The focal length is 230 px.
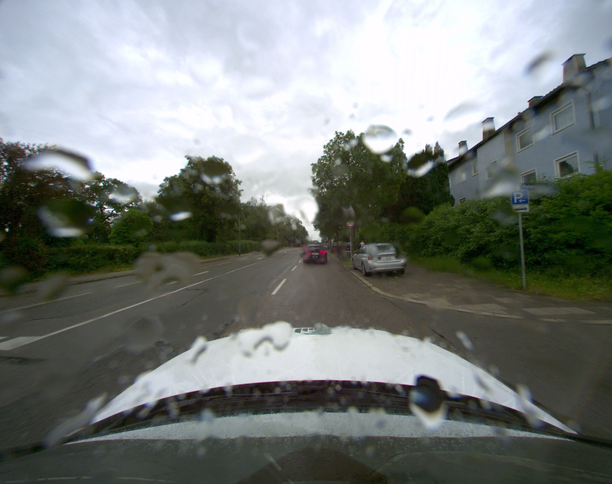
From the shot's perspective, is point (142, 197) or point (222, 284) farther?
point (142, 197)

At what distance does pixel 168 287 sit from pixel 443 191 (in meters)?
19.1

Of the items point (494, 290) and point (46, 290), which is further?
point (46, 290)

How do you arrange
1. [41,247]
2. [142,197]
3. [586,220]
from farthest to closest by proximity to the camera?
[142,197], [41,247], [586,220]

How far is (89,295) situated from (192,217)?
21682 millimetres

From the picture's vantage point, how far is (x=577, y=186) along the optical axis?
6.52 metres

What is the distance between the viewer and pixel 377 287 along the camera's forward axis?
7839 mm

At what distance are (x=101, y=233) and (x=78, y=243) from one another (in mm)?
38587

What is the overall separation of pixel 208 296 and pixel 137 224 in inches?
658

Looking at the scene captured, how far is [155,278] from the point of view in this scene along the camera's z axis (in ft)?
38.3

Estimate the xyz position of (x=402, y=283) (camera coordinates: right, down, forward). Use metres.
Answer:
(3.36, 1.54, 8.35)

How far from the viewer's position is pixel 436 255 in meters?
12.9

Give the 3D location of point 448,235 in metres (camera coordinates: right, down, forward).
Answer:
(6.92, -0.23, 11.50)

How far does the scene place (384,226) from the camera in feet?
73.9

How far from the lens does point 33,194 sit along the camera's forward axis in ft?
37.5

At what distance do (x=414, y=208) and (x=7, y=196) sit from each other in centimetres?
2475

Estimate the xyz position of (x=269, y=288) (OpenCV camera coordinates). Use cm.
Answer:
(-143, 163, 799)

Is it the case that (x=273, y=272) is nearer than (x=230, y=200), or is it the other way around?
(x=273, y=272)

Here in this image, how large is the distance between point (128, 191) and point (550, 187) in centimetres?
5809

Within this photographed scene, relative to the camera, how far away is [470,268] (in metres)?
9.21

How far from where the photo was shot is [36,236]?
11225mm

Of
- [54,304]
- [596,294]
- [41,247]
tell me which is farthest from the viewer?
[41,247]

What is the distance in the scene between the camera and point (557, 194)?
684cm
